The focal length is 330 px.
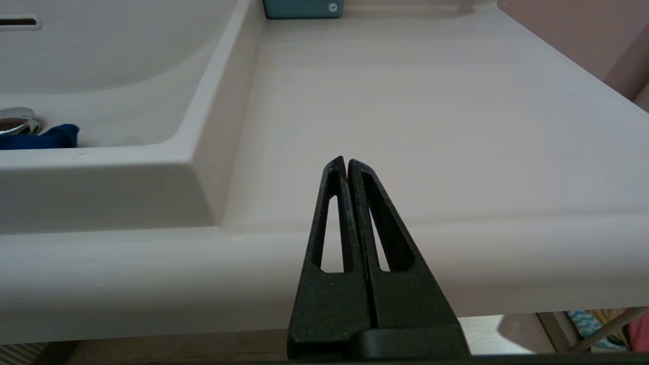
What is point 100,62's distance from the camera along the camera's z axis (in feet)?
1.400

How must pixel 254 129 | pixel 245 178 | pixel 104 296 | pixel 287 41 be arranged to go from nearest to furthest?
pixel 104 296 < pixel 245 178 < pixel 254 129 < pixel 287 41

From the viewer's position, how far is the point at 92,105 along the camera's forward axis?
427 mm

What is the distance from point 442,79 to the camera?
34.8 cm

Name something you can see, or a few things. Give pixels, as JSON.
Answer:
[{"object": "chrome drain plug", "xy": [13, 121]}, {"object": "cloth", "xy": [44, 138]}]

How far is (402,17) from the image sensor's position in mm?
482

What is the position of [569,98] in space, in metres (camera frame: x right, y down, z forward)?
(0.241, -0.082, 0.319)

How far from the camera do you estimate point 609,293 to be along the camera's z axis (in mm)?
209

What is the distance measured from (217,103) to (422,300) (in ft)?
0.677

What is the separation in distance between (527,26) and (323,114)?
0.487m

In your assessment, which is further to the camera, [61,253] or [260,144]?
[260,144]

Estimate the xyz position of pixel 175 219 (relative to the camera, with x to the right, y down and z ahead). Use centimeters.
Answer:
(-9.1, 2.3, 20.0)

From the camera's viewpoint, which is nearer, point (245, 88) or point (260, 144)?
point (260, 144)

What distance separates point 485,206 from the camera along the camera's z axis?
0.738ft

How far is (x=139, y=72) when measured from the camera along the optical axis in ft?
1.420

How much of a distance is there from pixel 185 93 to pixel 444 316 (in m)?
0.395

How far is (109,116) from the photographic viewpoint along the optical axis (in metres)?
0.405

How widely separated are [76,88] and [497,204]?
1.705ft
